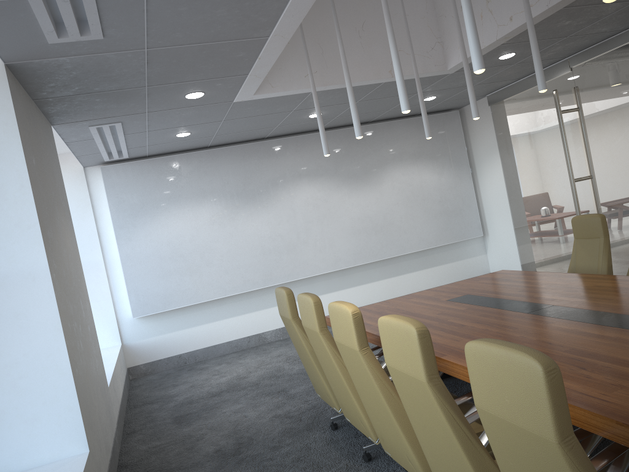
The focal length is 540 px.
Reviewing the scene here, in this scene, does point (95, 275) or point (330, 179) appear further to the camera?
point (330, 179)

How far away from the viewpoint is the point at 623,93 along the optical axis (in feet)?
23.5

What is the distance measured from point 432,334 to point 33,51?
140 inches

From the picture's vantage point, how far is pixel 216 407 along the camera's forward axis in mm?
6457

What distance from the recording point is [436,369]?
242 centimetres

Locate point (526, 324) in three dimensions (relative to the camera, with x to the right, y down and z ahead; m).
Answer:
(1.54, 0.64, 3.94)

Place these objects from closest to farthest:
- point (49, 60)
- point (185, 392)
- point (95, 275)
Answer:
point (49, 60) → point (185, 392) → point (95, 275)

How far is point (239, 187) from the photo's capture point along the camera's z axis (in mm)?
9235

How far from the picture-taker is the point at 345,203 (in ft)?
32.1

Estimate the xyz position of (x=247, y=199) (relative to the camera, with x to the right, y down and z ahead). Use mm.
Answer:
(-1134, -622, 9269)

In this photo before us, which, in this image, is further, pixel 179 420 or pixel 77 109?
pixel 179 420

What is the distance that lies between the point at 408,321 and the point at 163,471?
3.46 m

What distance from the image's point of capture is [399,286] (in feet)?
33.7

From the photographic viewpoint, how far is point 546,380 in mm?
1626

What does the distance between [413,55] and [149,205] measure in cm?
476

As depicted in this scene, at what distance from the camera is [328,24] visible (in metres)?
6.60

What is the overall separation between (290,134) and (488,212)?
13.5 feet

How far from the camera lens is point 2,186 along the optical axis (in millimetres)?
3914

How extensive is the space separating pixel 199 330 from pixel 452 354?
6.32m

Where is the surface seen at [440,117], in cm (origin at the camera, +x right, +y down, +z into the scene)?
(241, -226, 1039)

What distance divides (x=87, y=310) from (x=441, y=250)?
6920mm

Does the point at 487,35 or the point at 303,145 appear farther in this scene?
the point at 303,145

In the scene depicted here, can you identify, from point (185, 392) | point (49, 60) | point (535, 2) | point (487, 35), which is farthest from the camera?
point (185, 392)
